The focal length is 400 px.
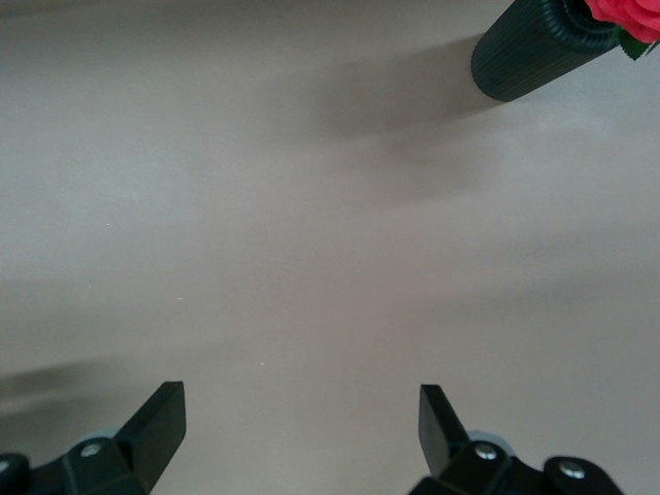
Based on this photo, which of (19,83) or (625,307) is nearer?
(19,83)

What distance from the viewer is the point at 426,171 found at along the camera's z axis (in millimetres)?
548

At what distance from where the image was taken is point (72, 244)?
563 millimetres

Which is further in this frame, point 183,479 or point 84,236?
point 183,479

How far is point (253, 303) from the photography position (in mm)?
575

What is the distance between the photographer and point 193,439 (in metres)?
0.604

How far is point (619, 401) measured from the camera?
1.948 feet

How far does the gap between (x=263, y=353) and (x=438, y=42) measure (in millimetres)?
494

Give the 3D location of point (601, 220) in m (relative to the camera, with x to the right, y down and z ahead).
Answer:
(0.379, -0.041, 0.557)

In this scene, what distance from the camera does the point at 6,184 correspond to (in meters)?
0.551

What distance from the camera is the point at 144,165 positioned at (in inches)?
21.57

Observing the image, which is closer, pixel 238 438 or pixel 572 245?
pixel 572 245

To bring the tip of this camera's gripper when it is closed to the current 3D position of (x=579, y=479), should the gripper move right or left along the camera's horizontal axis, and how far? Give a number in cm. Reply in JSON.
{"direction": "right", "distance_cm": 6.8}

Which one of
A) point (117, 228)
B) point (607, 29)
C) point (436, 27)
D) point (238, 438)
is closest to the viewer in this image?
point (607, 29)

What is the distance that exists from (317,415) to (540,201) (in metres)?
0.448

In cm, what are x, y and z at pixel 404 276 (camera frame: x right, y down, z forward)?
(10.3, 4.0, 56.9)

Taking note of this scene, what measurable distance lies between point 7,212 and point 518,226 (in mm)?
719

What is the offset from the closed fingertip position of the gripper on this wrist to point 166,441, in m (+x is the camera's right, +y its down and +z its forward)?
(-0.046, 0.006, -0.029)

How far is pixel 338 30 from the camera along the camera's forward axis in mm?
524

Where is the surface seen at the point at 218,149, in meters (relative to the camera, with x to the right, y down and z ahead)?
(-0.157, -0.137, 0.545)

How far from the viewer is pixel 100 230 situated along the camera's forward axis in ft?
1.839

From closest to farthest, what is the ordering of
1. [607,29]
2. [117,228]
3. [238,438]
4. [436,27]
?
[607,29] < [436,27] < [117,228] < [238,438]

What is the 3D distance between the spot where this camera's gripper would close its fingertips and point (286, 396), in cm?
46.3

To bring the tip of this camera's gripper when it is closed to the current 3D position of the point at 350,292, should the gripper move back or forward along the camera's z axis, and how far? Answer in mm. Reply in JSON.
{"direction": "forward", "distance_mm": 408}

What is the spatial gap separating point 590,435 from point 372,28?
0.673 m

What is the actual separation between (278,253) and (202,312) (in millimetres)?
143

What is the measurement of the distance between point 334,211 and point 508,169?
0.247 metres
